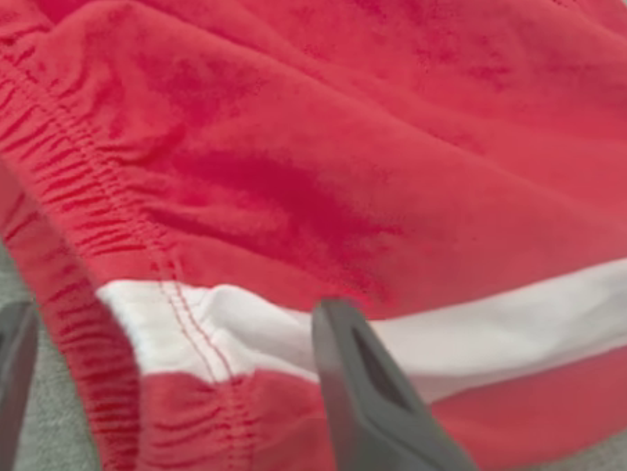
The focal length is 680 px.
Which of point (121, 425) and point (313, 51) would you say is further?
point (313, 51)

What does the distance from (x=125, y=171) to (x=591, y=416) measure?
0.413 feet

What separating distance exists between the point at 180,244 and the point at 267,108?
0.129 ft

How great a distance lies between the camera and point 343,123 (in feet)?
0.50

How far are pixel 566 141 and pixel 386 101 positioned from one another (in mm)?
62

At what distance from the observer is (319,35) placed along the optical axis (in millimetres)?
196

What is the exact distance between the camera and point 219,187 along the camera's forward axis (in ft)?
0.46

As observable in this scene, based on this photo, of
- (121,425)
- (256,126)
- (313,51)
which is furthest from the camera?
(313,51)

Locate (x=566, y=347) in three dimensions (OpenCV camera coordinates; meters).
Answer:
(0.056, 0.026, 0.162)

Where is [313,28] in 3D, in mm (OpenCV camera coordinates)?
(-1, -57, 195)

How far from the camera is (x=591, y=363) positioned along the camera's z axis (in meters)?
0.17

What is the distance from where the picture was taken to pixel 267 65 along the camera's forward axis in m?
0.15

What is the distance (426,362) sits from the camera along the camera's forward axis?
0.474 ft

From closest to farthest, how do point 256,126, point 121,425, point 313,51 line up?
1. point 121,425
2. point 256,126
3. point 313,51

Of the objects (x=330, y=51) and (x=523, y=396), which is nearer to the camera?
(x=523, y=396)

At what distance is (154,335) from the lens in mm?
106

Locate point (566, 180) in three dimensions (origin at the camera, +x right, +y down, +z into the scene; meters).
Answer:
(0.069, -0.014, 0.206)

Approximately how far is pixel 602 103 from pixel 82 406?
189 millimetres

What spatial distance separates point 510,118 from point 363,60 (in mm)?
49

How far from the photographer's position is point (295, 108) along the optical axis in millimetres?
149

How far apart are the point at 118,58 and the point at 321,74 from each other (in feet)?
0.20

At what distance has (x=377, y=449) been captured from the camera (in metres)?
0.08
